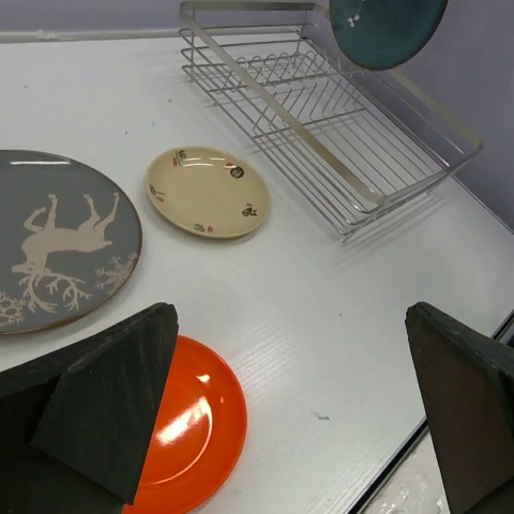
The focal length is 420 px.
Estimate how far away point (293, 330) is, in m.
0.455
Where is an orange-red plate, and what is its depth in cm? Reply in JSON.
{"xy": [201, 423], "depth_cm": 35.9}
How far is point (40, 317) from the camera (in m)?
0.349
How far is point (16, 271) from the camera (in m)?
0.370
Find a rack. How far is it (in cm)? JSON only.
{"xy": [359, 155], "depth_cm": 70.7}
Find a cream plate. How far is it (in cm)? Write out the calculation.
Location: (209, 192)
Opposite edges: (148, 169), (268, 214)
Size in pixels = √((268 - 148)² + (214 - 169)²) = 128 px
True size ≈ 15.2 cm
Distance from the camera = focal length · true size / size in pixels = 420 · 15.2 / 128 = 49.9 cm
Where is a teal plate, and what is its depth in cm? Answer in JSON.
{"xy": [380, 34], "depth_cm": 64.9}
